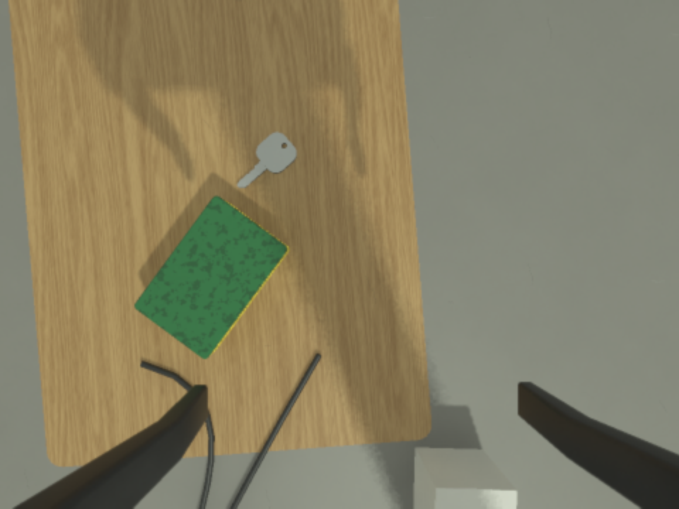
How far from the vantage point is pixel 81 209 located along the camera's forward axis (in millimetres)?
255

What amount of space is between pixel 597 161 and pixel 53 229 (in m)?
0.38

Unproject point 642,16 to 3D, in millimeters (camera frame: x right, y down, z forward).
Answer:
(205, -162, 282)

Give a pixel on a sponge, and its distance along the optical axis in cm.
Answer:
[211, 277], 23.5 cm

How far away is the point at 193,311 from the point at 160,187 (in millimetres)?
91

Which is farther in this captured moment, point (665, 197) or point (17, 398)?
point (665, 197)

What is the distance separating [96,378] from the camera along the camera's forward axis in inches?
10.11

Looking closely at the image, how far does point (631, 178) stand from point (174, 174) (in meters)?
0.31

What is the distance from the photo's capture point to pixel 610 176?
0.28m

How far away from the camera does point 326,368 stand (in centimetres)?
26.8

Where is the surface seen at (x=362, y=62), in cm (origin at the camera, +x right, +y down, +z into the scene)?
(1.5, -13.1, 26.8)

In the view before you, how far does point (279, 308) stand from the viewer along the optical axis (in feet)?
0.87

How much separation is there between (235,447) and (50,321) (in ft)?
0.51

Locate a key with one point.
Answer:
(270, 157)

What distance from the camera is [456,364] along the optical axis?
0.27 meters

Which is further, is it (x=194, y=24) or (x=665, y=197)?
(x=665, y=197)

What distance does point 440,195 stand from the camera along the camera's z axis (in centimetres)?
27.3

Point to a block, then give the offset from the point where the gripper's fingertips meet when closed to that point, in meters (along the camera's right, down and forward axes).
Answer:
(460,481), offset (0.063, 0.085, 0.105)

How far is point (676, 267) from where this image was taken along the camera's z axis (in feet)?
0.93
